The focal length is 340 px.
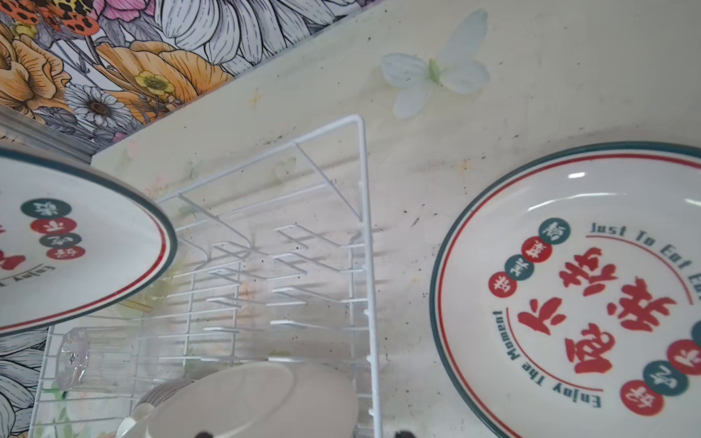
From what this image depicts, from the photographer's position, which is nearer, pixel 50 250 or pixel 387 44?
pixel 50 250

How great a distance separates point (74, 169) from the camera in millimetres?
129

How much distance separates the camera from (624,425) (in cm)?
21.3

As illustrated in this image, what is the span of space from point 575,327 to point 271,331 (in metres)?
0.266

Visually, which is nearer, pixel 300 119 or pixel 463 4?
pixel 463 4

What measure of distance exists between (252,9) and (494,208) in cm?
39.2

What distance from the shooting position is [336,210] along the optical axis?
1.201 feet

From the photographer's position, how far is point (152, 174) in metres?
0.573

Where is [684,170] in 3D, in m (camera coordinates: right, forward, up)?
(0.192, 0.233, 0.024)

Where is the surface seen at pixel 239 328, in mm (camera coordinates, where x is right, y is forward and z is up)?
(-130, 367, -120)

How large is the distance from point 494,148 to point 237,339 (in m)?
0.320

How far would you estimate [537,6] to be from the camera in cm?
33.8

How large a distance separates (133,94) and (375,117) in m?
0.497

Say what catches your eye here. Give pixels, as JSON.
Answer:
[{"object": "clear tumbler", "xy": [102, 357]}]

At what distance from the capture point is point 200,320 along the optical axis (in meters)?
0.411

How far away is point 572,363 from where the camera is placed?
0.772 ft

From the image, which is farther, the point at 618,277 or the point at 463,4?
the point at 463,4

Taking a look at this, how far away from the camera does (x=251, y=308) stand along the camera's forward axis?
37.7cm
